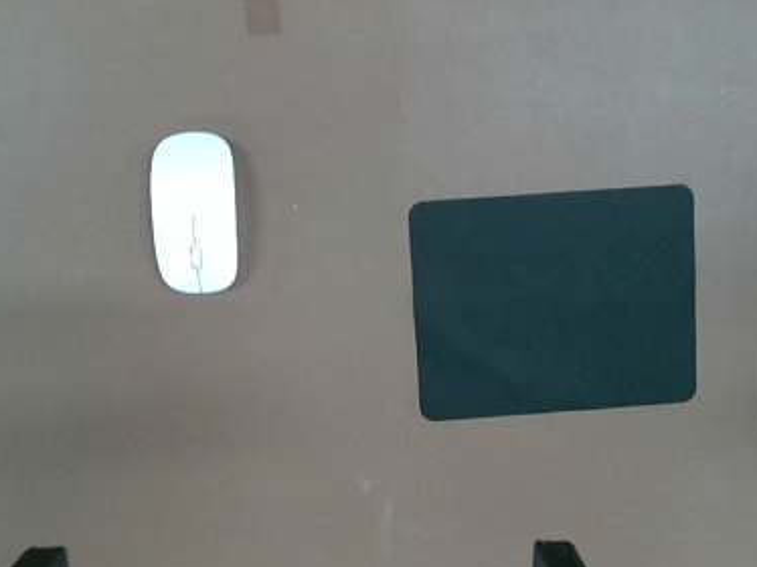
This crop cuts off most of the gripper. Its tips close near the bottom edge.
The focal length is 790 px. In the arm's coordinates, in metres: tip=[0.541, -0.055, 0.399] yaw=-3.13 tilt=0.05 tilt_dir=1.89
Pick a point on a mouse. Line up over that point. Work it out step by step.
Mouse: pixel (193, 163)
Spot straight below the gripper: (332, 274)
Error right in the picture ≈ -0.095 m
Error up in the picture ≈ 0.081 m
Picture right, in the arm's axes = (cos(yaw), sin(yaw)) = (cos(-3.13), sin(-3.13)) = (-1.000, -0.012)
Picture up, in the arm's axes = (-sin(yaw), cos(yaw)) = (0.012, -1.000)
Move = error right * picture right + error up * picture up = -0.095 * (-1.000, -0.012) + 0.081 * (0.012, -1.000) = (0.096, -0.080) m
Goal = tip + move = (0.541, -0.055) + (0.096, -0.080) = (0.637, -0.135) m
Distance to move = sqrt(0.096^2 + (-0.080)^2) = 0.125 m
Lined up before moving (within 0.02 m)? 0.125 >= 0.02, so no
